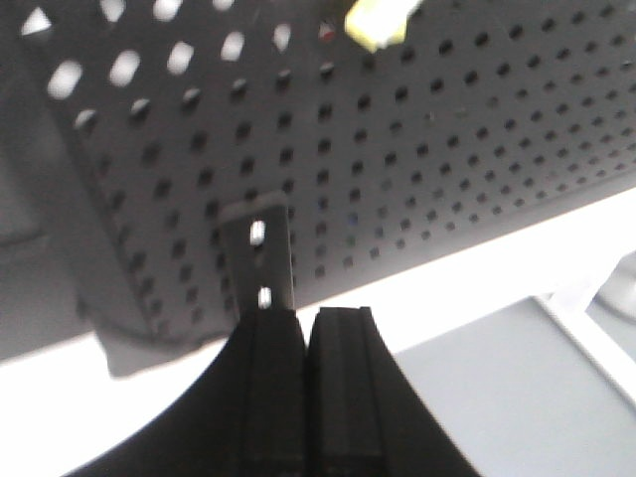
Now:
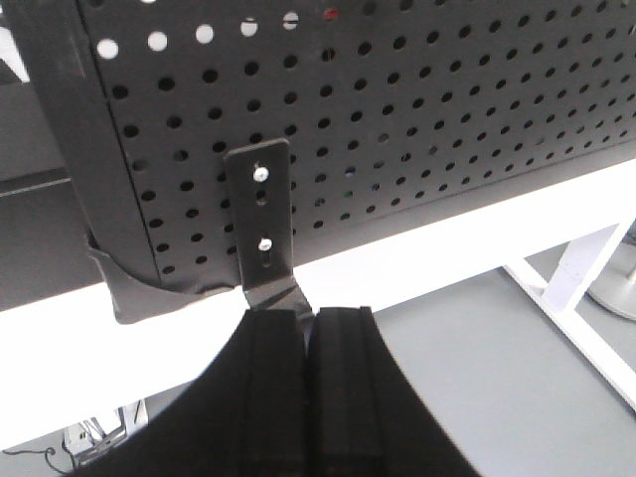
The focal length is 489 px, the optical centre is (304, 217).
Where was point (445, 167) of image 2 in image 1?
[452, 207]
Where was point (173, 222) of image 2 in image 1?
[166, 279]
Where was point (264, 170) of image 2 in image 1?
[261, 225]
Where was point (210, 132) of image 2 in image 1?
[202, 193]
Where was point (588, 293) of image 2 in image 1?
[598, 295]
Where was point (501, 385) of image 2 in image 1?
[511, 387]
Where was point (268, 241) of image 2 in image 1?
[268, 290]
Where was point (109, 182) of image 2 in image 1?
[97, 248]
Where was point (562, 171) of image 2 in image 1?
[575, 201]
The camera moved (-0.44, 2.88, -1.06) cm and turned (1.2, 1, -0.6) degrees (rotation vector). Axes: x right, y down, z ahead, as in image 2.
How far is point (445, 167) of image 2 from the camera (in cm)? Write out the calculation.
Same point in image 1: (452, 207)
Lens distortion: small
With the camera's turn undone = (452, 207) rotated by (-1.2, -1, 0.6) degrees = (443, 219)
Parallax in y = 219 - 167 = 52 px
Pixels from centre = 219 - 217 = 2 px
Depth = (focal length * move down - pixels from centre * move ahead) / parallax = (489 * 2.88 - 2 * (-1.06)) / 52 = (1408.32 - (-2.12)) / 52 = 1410.44 / 52 = 27.1 cm
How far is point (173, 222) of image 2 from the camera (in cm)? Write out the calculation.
Same point in image 1: (166, 279)
Lens distortion: small
With the camera's turn undone = (166, 279) rotated by (-1.2, -1, 0.6) degrees = (156, 288)
Parallax in y = 288 - 222 = 66 px
Pixels from centre = 288 - 217 = 71 px
Depth = (focal length * move down - pixels from centre * move ahead) / parallax = (489 * 2.88 - 71 * (-1.06)) / 66 = (1408.32 - (-75.26)) / 66 = 1483.58 / 66 = 22.5 cm
